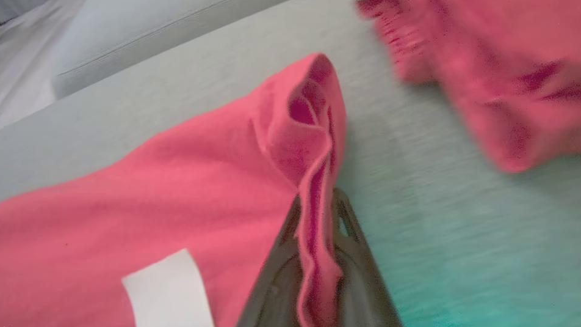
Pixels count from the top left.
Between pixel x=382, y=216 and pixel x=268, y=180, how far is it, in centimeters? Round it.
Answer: 5cm
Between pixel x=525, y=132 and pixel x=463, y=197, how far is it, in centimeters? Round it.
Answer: 3cm
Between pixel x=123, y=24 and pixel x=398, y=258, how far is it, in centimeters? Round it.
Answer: 54cm
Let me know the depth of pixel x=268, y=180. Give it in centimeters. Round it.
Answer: 12cm
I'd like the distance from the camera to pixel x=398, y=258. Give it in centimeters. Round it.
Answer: 10cm
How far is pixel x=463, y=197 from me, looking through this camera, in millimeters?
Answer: 101mm
